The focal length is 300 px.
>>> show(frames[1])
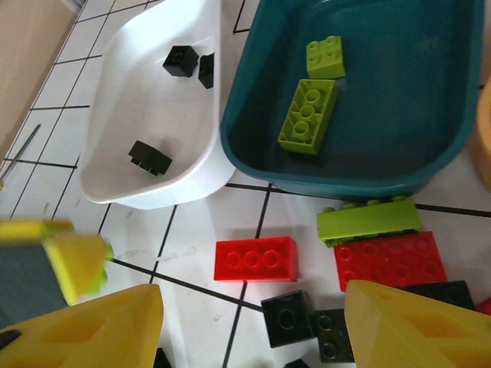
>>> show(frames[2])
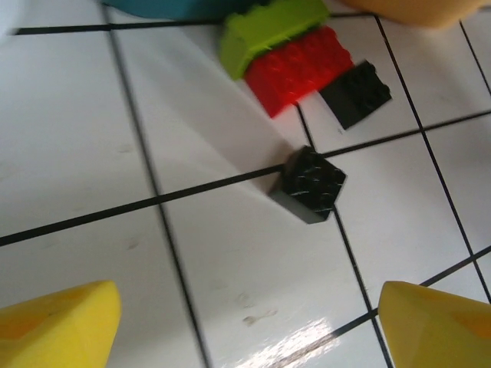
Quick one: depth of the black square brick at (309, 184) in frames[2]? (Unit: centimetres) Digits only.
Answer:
16.2
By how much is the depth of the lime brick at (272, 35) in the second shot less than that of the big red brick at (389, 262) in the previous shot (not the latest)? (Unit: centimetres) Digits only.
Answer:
3.3
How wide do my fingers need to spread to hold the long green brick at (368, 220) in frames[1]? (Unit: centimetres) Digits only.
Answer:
2.3
